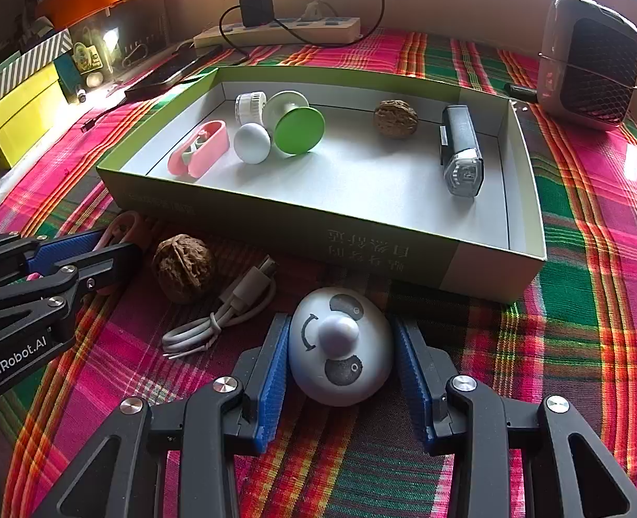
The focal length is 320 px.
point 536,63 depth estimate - 341 millimetres
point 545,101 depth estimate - 223 millimetres
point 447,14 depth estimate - 362 millimetres
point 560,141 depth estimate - 206 millimetres
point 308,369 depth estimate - 105 millimetres
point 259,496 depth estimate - 92 millimetres
